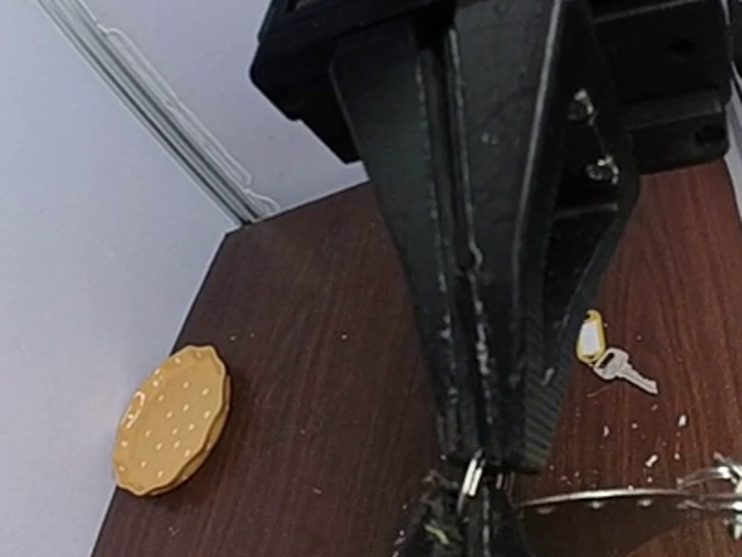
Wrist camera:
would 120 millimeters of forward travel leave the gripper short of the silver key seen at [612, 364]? yes
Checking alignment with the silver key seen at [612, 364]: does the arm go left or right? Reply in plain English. Right, judging by the image.
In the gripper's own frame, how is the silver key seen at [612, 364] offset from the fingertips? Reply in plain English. The gripper should go 104 millimeters right, 200 millimeters down and 273 millimeters forward.
